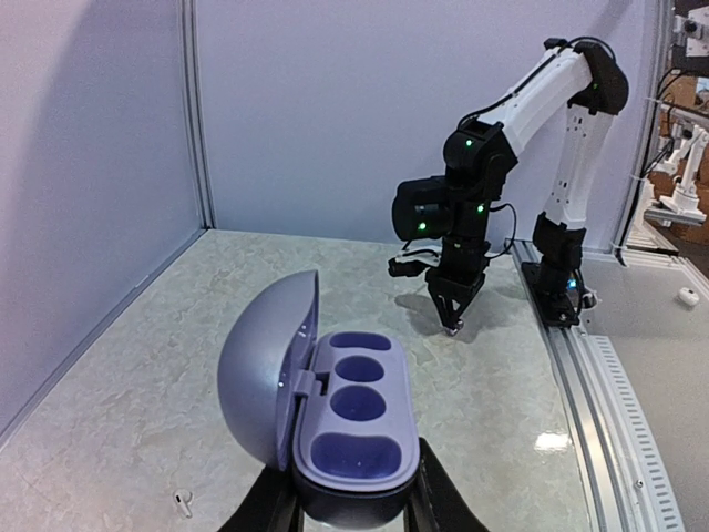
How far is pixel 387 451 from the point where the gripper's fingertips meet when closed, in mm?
24

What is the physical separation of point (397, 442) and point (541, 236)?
59.2cm

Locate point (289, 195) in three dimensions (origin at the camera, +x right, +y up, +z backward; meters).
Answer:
(-0.144, 0.153, -0.864)

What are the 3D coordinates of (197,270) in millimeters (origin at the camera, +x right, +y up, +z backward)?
(-303, -20, -703)

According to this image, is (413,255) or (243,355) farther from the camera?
(413,255)

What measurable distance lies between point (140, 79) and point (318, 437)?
0.764 metres

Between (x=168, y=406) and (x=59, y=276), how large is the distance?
0.281 meters

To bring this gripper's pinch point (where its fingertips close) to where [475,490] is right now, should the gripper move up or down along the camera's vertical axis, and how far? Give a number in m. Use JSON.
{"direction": "down", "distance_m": 0.185}

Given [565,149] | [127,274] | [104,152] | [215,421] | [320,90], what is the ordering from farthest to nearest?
[320,90], [127,274], [104,152], [565,149], [215,421]

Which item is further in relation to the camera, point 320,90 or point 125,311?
point 320,90

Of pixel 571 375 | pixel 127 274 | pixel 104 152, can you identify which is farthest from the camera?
pixel 127 274

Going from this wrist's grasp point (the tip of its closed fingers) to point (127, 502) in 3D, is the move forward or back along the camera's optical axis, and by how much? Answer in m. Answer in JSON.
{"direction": "forward", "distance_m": 0.201}

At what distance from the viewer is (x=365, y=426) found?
76mm

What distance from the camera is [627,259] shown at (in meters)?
0.751

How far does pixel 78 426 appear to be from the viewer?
0.366 metres

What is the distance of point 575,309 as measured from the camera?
1.904ft

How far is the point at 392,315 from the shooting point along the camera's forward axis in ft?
1.935

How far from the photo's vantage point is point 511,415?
1.349 feet

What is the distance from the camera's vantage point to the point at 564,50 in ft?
1.330

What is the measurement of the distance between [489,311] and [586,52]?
0.427m

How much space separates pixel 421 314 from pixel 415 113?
16.08 inches

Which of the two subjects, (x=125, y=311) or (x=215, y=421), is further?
(x=125, y=311)

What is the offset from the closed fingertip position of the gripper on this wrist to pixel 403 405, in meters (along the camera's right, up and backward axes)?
(0.012, 0.019, 0.008)

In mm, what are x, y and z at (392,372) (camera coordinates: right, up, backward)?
(11, -29, -96)

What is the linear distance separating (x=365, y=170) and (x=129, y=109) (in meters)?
0.505

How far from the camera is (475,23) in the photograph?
0.610 m

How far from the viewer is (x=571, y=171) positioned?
0.492 meters
